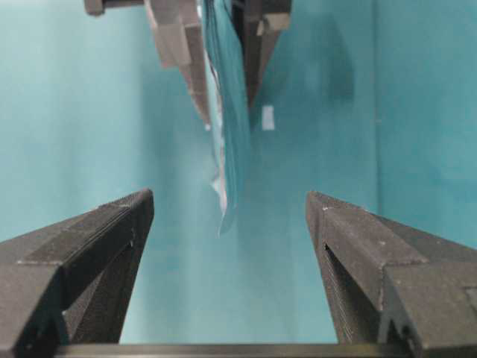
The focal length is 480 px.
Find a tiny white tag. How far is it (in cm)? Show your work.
Position in the image: (267, 110)
Endpoints: (268, 105), (268, 130)
Span in pixels = 130 - 105 = 25 px
Actual span ~ 1.9 cm
Distance from the camera = focal length * actual span / span in pixels = 480 * 1.9 / 25 = 36.5 cm
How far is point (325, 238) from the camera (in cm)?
13.5
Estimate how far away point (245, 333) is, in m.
0.375
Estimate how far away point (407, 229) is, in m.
0.110
